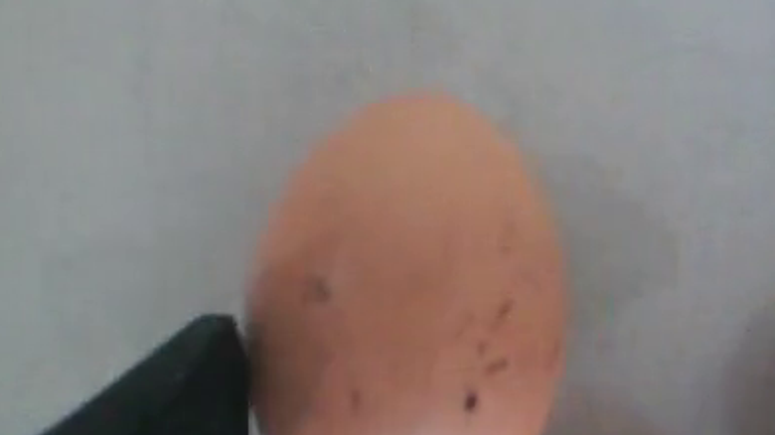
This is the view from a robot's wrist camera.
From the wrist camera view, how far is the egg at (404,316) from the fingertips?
Estimated at 17 mm.
